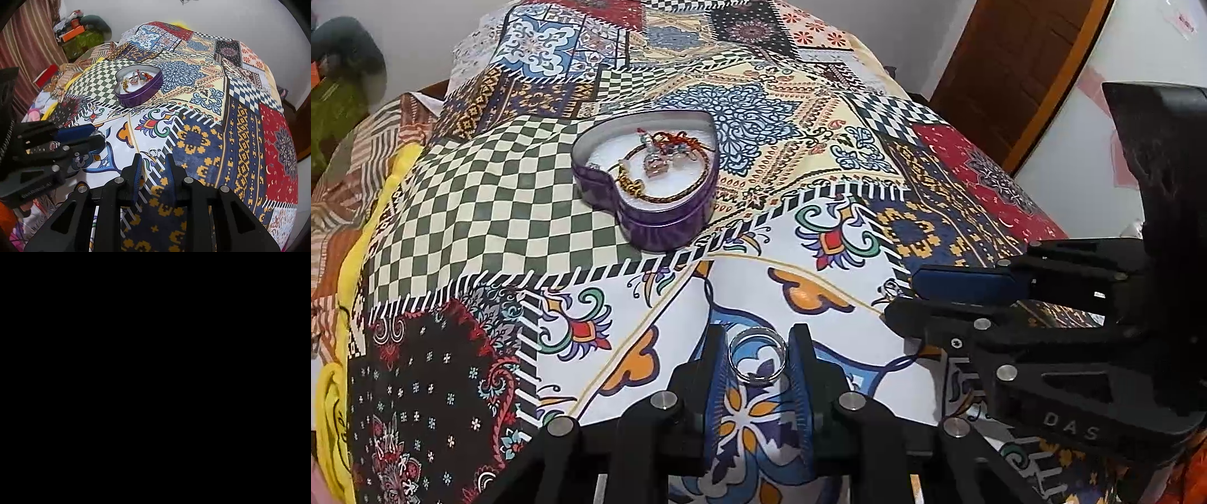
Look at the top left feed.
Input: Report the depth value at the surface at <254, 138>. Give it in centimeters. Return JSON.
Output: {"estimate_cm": 13.9}
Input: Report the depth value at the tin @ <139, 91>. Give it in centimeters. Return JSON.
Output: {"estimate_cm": 19.9}
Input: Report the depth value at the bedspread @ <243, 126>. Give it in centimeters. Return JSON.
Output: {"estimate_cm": 15.2}
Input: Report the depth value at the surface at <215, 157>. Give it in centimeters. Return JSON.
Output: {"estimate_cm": 11.9}
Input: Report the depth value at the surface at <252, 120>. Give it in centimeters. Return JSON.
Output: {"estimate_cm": 15.8}
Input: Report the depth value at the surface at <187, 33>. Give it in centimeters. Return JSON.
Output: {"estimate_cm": 51.3}
